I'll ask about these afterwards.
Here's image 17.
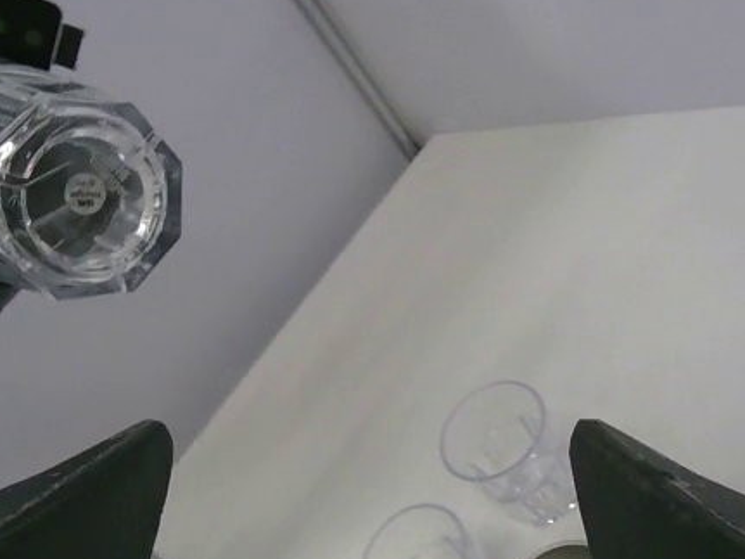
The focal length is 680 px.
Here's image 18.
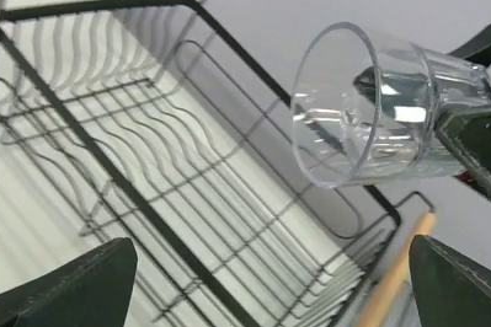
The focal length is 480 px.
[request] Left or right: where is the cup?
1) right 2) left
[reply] 1
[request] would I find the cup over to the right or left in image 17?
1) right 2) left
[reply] 1
